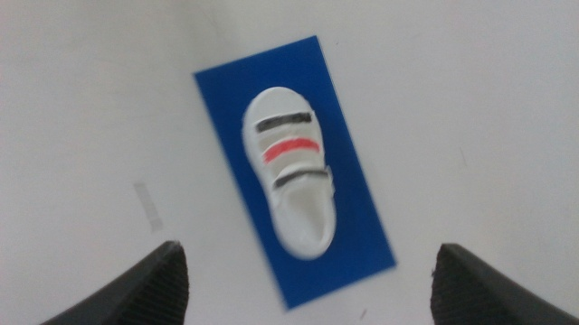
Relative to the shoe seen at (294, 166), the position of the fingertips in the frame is lower.
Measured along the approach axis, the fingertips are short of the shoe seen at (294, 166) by 15.7 centimeters.
